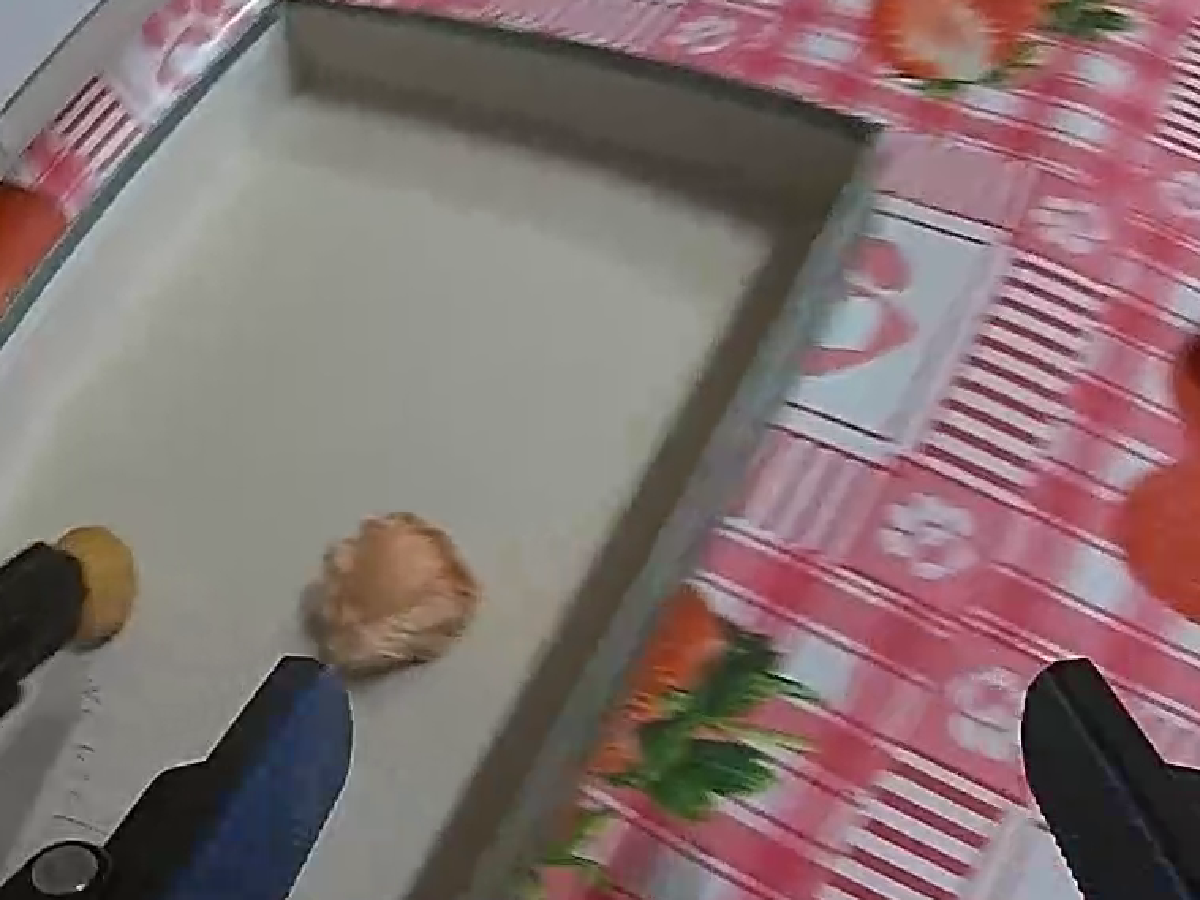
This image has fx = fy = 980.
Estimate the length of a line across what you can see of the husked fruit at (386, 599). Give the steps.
Actual size ≈ 3.2 cm
Edges: (339, 538), (432, 660)
Apparent size = √((432 - 339)² + (660 - 538)²) = 153 px
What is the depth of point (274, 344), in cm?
24.8
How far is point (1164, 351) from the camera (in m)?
0.211
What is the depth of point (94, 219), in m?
0.247
